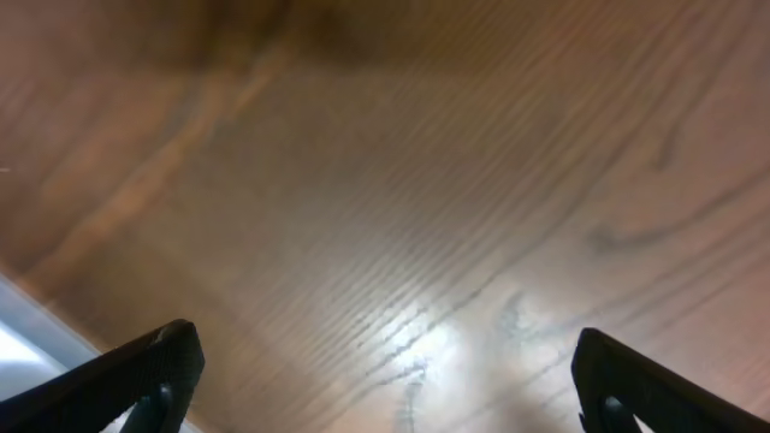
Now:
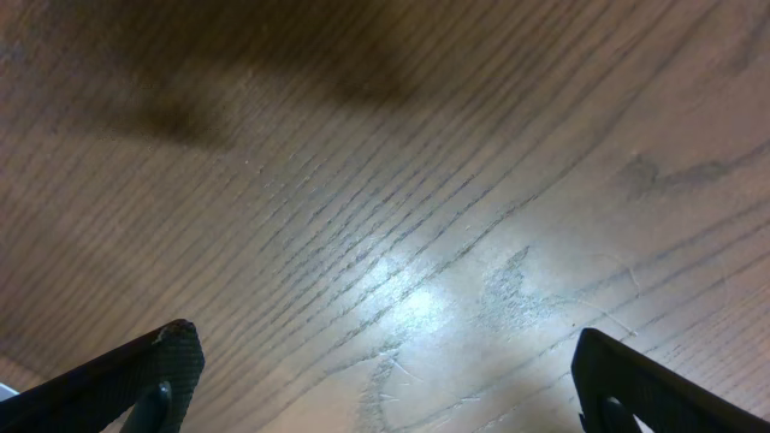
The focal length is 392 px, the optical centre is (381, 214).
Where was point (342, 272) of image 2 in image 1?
[385, 308]
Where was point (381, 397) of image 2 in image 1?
[412, 410]
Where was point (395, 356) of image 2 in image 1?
[422, 376]
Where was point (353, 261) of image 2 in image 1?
[393, 300]
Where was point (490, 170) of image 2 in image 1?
[491, 236]
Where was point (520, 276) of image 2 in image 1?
[516, 313]
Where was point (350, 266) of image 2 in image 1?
[391, 304]
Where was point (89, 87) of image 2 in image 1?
[227, 181]
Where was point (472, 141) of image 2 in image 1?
[478, 216]
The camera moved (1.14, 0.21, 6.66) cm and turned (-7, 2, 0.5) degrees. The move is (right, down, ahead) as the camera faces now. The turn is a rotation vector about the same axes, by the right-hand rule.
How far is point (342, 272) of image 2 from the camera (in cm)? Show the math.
Match in image 1: (385, 308)
Lens distortion: small
Corrected for the turn = (385, 308) rotated by (7, -2, -0.5) degrees = (372, 259)
Shift in x = 372 - 342 = 30 px
Pixels from centre = 372 - 381 = -9 px
Depth = (focal length * move right - pixels from centre * move ahead) / shift = (392 * 1.14 - (-9) * 6.66) / 30 = (446.88 - (-59.94)) / 30 = 506.82 / 30 = 16.9 cm
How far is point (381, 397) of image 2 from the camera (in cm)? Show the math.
Match in image 1: (412, 410)
Lens distortion: small
Corrected for the turn = (412, 410) rotated by (7, -2, -0.5) degrees = (398, 353)
Shift in y = 353 - 397 = -44 px
Pixels from centre = 353 - 214 = 139 px
Depth = (focal length * move down - pixels from centre * move ahead) / shift = (392 * 0.21 - 139 * 6.66) / (-44) = (82.32 - 925.74) / (-44) = -843.42 / (-44) = 19.2 cm
